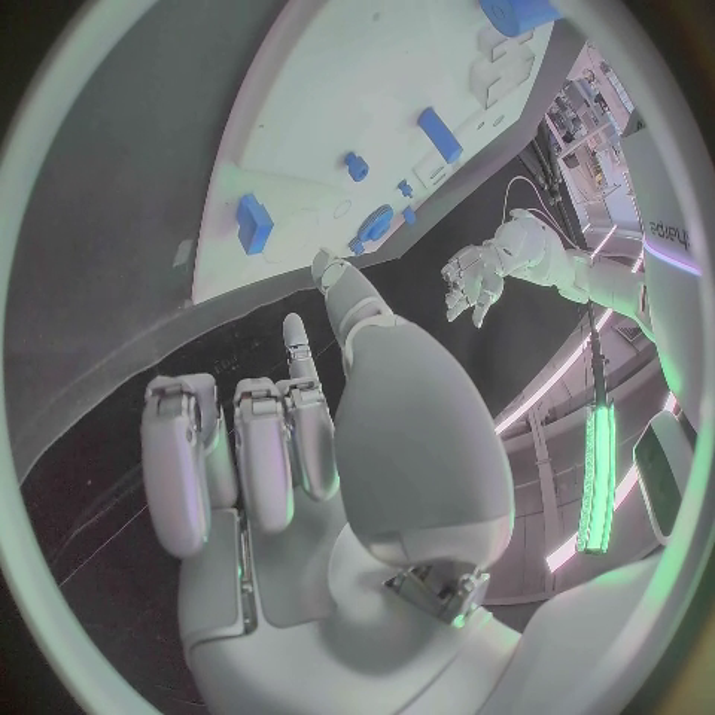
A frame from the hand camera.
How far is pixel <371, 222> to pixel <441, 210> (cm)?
44.4 centimeters.

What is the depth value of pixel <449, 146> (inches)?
4.2 inches.

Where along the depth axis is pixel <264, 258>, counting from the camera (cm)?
17.3 centimeters.

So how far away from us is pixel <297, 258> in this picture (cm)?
22.2 centimeters.

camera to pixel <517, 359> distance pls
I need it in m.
0.973 meters.

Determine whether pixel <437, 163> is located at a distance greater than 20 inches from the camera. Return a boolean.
False

